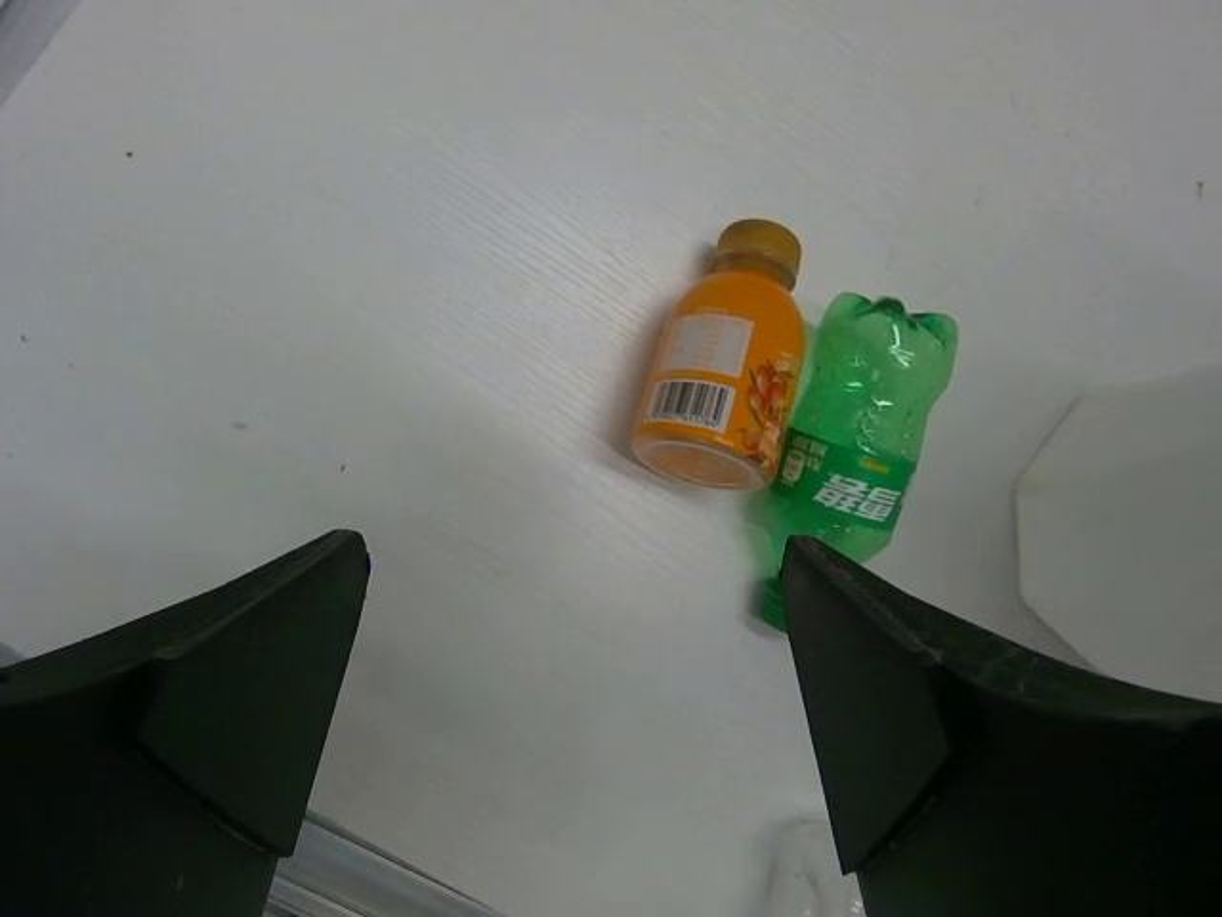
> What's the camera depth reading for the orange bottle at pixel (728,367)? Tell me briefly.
303 mm, roughly.
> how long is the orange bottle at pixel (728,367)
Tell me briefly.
Roughly 122 mm.
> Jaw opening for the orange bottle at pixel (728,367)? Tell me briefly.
Approximately 59 mm.
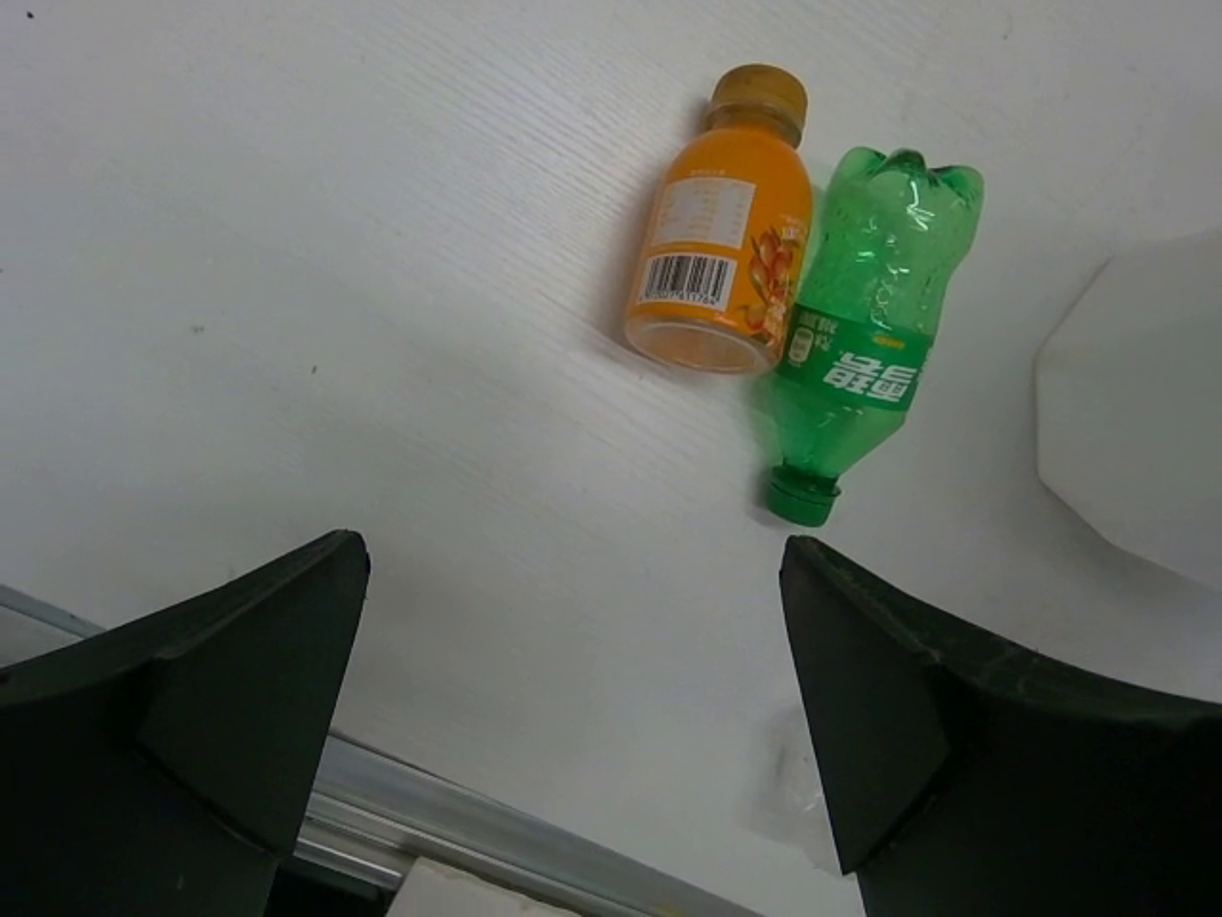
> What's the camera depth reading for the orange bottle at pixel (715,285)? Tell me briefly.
269 mm, roughly.
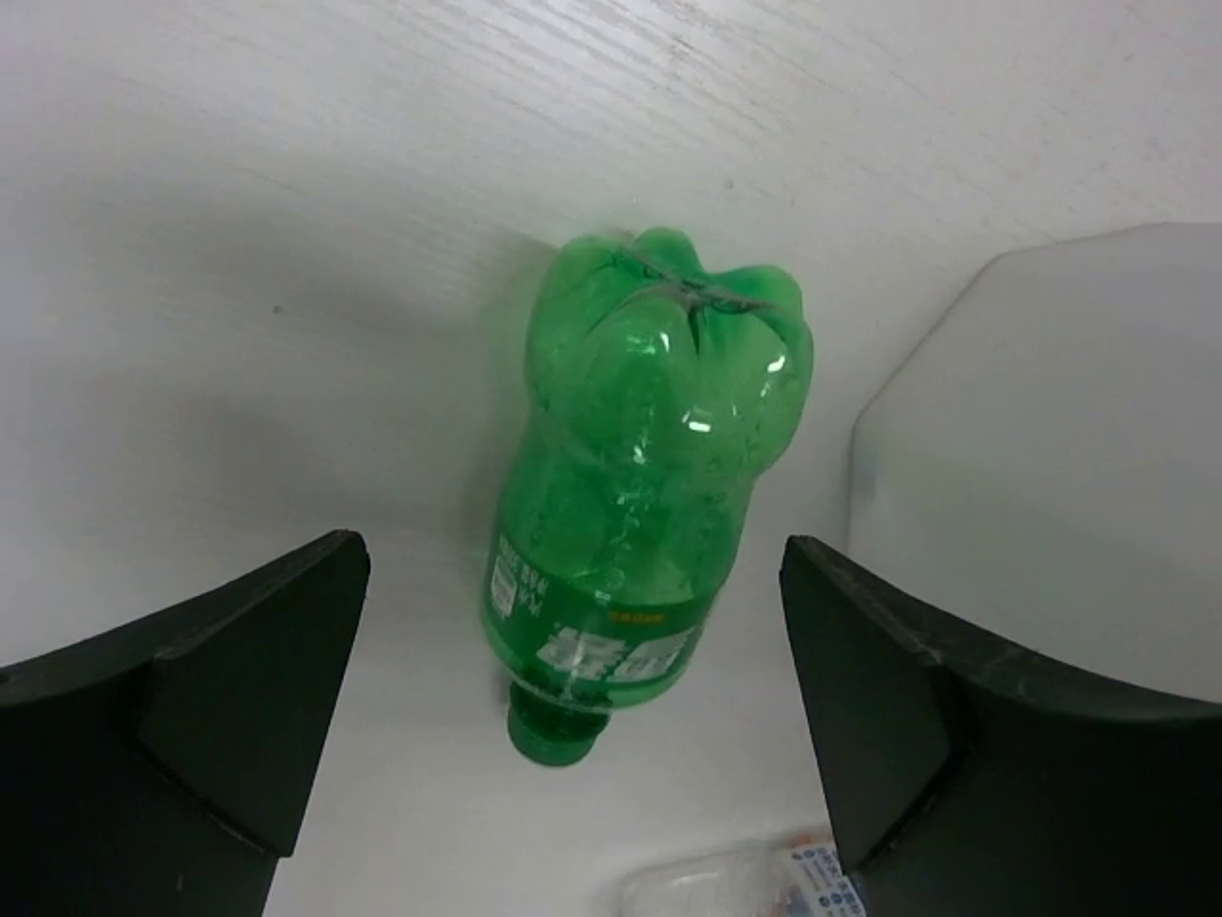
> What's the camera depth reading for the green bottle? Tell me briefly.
144 mm, roughly.
